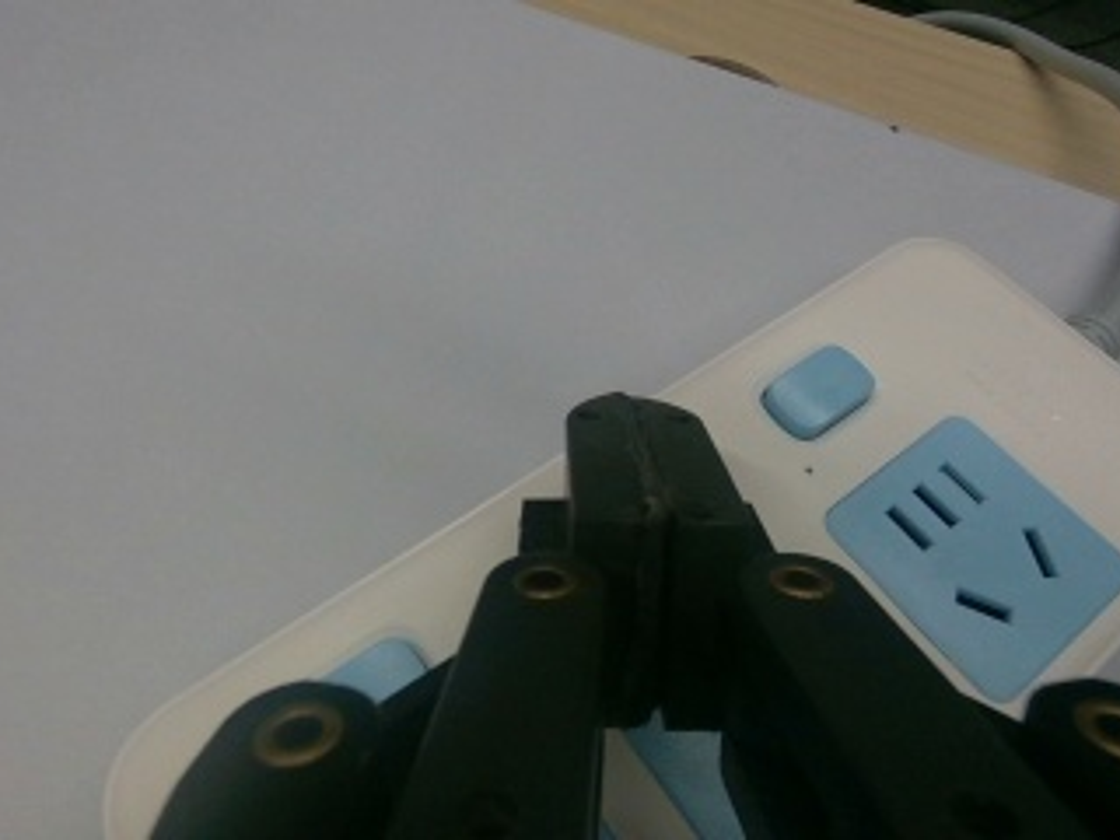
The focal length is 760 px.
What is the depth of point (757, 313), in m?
0.173
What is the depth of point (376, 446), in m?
0.151
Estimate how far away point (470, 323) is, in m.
0.168
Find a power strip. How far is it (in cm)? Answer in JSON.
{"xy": [960, 460], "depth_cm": 12.0}
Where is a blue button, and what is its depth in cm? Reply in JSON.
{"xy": [820, 393], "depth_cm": 12.3}
